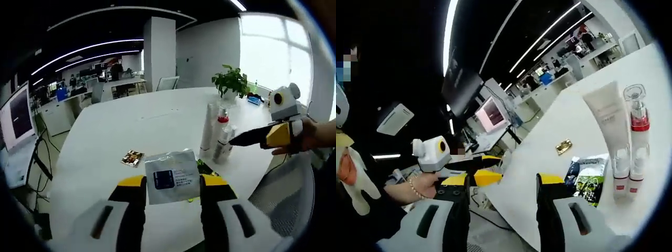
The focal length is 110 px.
farther object (the dark green sachet at pixel [205, 167] | the table at pixel [132, 126]) ... The table
distance from the dark green sachet at pixel [205, 167] to the surface at [127, 169] ... 239 mm
the surface at [127, 169] camera range ... 308 mm
measured distance the table at pixel [132, 126] to the potted plant at pixel [231, 82] ... 871 mm
the small gold packet at pixel [133, 157] ↔ the white tube at pixel [210, 132] distance ... 262 mm
estimated depth of the white tube at pixel [210, 132] ... 301 mm
